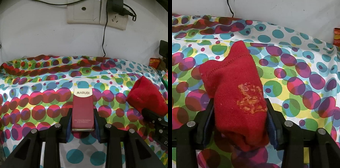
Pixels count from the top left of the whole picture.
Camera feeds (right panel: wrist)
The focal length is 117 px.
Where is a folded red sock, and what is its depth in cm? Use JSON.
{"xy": [237, 87], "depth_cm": 8.6}
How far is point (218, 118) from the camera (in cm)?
8.0
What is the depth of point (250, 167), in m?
0.08
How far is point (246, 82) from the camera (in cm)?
9.0
